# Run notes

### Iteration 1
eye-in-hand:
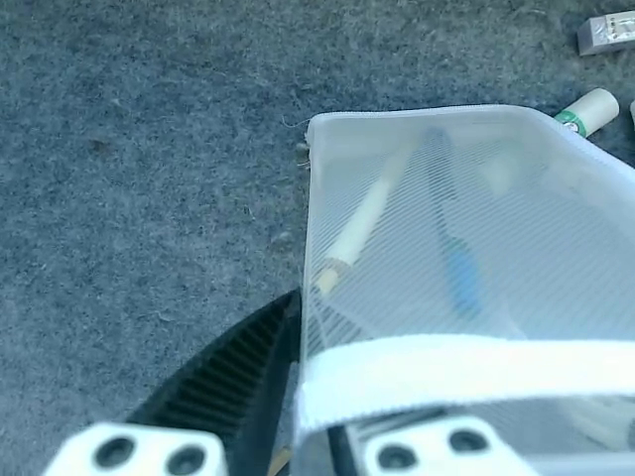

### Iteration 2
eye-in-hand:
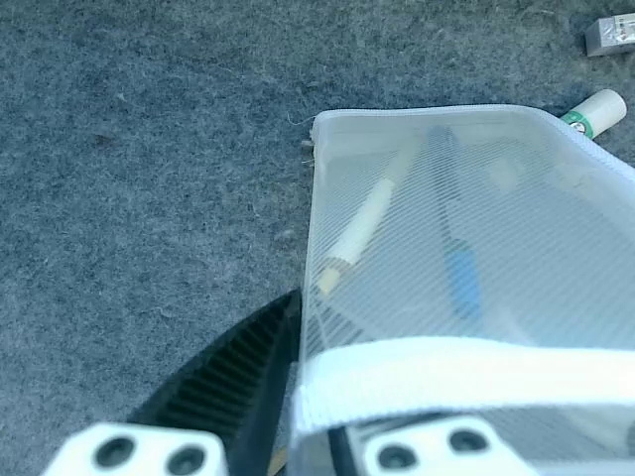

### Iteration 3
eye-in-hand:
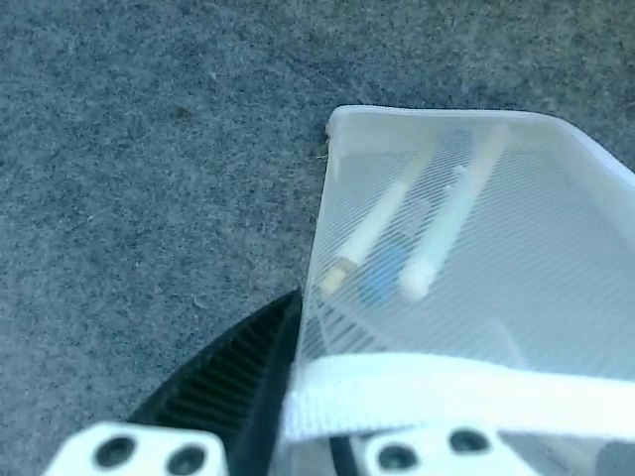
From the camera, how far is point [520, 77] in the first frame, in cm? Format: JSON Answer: {"answer_cm": 25.7}
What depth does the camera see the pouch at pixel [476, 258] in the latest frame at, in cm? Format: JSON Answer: {"answer_cm": 23.9}
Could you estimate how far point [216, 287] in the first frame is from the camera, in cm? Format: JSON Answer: {"answer_cm": 27.2}
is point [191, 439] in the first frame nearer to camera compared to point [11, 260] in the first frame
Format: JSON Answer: {"answer": true}
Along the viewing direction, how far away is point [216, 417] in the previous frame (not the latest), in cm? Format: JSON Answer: {"answer_cm": 8.6}
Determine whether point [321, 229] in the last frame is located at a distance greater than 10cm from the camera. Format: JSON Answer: {"answer": true}
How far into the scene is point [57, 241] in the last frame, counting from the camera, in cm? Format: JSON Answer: {"answer_cm": 26.6}
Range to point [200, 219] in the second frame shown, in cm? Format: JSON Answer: {"answer_cm": 27.0}
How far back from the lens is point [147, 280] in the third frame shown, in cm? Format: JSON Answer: {"answer_cm": 26.4}
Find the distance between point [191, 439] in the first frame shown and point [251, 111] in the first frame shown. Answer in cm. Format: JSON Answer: {"answer_cm": 22.2}
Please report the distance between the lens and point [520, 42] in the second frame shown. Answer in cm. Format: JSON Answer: {"answer_cm": 25.5}
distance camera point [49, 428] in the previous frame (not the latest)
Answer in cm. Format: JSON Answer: {"answer_cm": 27.8}
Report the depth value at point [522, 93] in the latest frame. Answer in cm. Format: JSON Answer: {"answer_cm": 25.6}
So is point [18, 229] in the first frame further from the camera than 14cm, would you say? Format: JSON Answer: {"answer": true}
